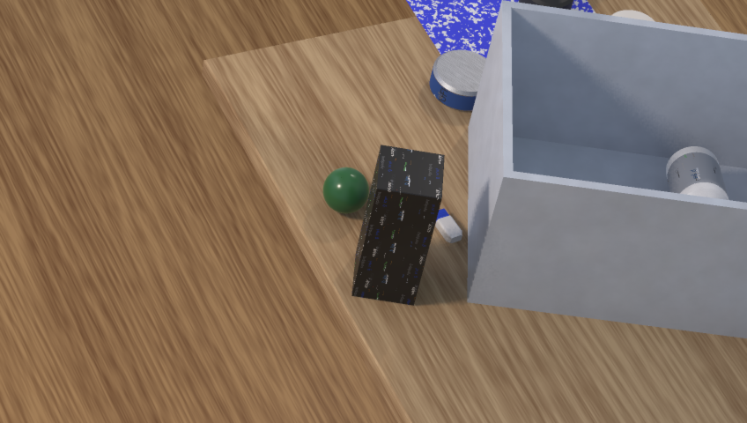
In this picture, how far from the camera is the box at x=398, y=225? [meters] Return JSON.

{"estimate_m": 2.93}

What's the as-the-crow-flies distance from the box at x=398, y=225 to the can at x=457, y=78? [meters] Return JSON.

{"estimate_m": 0.38}

How far from the camera would you say the spot at x=734, y=329 is? [meters] Return JSON.

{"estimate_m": 3.07}

